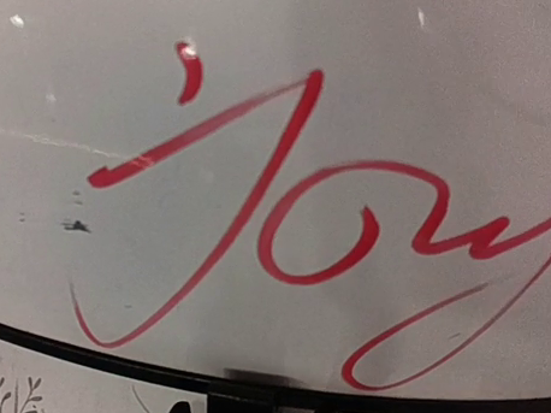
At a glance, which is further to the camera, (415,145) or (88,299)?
(88,299)

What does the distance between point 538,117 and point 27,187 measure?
0.081m

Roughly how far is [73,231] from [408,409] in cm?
7.4

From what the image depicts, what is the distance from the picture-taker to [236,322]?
7.1 cm

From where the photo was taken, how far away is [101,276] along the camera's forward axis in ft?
0.230

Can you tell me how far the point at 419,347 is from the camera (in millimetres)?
68

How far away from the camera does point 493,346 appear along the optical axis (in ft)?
0.214

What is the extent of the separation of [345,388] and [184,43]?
6.7 cm

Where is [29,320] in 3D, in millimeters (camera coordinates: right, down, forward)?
(-57, 27, 81)

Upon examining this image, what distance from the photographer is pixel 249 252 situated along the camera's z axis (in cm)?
6.3

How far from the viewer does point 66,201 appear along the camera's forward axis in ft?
0.207

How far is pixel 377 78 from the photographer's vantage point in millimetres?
49

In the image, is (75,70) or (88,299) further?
(88,299)

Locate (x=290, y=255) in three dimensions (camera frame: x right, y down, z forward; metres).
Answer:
(0.002, 0.008, 0.063)

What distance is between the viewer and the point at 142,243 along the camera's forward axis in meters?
0.065

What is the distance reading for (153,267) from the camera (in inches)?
2.65

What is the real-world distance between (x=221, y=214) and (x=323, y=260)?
0.017m

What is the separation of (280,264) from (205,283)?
1.4cm

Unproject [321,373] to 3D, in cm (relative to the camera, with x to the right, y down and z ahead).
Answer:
(0.9, 3.2, 7.4)
